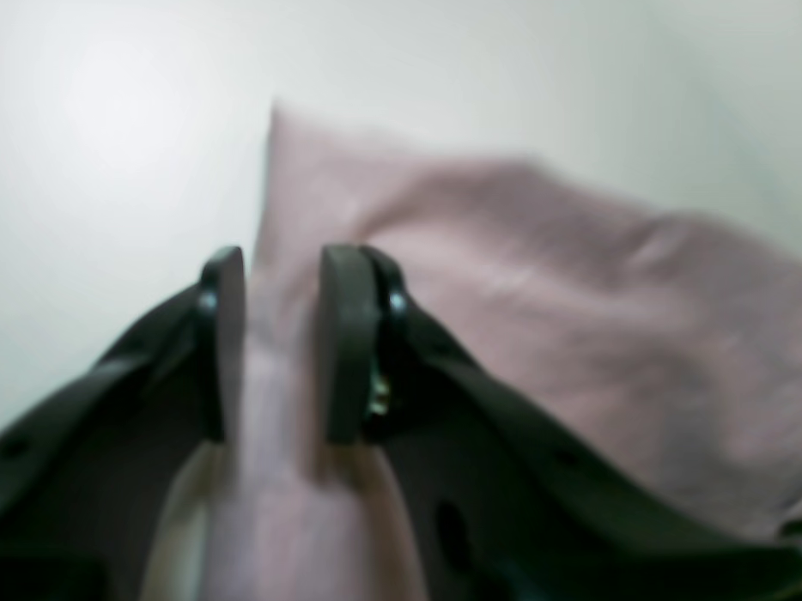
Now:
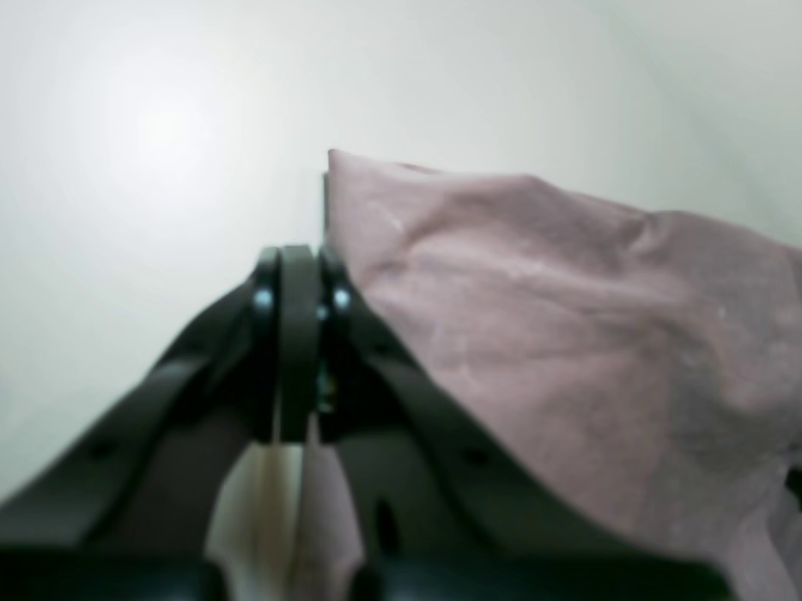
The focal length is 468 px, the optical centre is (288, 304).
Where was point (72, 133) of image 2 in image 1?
out of view
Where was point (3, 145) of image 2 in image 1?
out of view
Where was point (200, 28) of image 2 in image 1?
out of view
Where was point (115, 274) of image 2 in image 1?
out of view
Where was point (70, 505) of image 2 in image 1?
on the gripper
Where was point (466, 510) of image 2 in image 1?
on the gripper
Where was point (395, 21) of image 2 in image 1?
out of view
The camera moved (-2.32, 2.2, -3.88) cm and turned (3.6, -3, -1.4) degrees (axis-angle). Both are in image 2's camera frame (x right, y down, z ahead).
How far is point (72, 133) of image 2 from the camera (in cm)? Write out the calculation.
Match in image 1: out of view, so can't triangulate
Depth by eye: about 17.1 cm
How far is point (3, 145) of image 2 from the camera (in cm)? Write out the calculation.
Match in image 1: out of view, so can't triangulate
Depth by eye: about 16.6 cm
